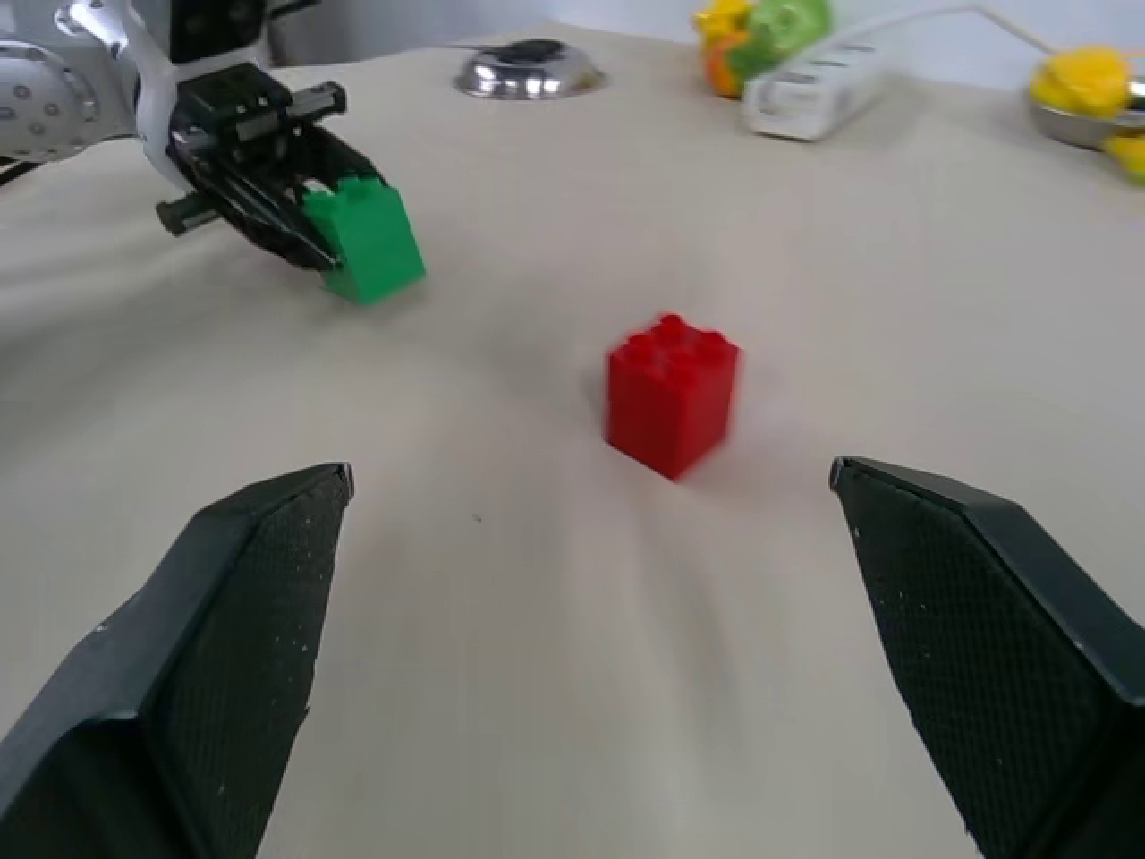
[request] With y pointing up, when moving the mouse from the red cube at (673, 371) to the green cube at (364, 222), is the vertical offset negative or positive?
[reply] Positive.
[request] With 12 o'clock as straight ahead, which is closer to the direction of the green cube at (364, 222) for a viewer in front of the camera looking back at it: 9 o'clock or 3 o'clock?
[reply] 3 o'clock.
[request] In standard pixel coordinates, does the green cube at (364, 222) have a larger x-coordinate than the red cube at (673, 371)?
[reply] No.
